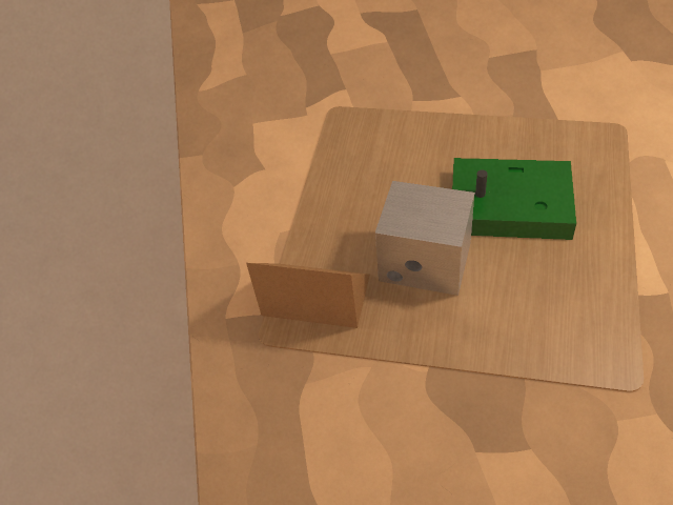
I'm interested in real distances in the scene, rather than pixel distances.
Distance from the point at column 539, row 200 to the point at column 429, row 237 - 15 centimeters
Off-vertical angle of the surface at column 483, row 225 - 0°
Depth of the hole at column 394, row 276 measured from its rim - 1 centimeter
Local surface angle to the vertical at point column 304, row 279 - 0°
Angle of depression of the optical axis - 50°
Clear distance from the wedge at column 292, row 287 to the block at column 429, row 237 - 1 centimeter
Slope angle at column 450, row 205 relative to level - 0°
